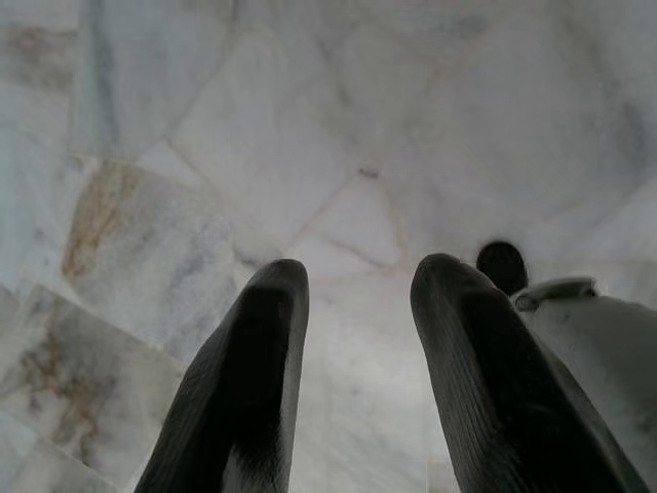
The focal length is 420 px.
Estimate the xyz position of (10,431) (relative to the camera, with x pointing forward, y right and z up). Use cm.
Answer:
(87.3, -67.9, -39.4)

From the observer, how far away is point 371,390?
67.0 cm

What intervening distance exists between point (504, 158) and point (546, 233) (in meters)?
0.12

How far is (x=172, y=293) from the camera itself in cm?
74.5

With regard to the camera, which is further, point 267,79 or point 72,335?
point 72,335

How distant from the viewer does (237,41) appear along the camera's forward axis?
67.7cm

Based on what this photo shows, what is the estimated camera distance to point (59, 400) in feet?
2.75

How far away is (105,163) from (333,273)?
0.48 metres

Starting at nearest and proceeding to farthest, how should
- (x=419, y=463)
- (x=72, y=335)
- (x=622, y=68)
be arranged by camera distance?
(x=622, y=68)
(x=419, y=463)
(x=72, y=335)

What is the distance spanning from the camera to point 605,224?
570 mm

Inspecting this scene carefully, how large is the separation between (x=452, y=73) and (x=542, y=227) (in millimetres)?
254

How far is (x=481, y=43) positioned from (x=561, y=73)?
11.4 cm

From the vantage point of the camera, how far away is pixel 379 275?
648mm

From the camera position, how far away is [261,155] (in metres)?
0.68

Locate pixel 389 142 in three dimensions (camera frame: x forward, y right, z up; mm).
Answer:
(629, 86, 155)

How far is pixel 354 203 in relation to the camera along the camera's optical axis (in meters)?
0.65

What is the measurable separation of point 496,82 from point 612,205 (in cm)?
23.2

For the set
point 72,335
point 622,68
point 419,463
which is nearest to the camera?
point 622,68

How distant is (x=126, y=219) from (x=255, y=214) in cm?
25.8

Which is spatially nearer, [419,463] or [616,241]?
[616,241]

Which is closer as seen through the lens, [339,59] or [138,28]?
[339,59]

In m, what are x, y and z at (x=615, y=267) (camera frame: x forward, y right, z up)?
(0.570, 0.389, -0.031)

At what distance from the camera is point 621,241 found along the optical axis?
567 mm
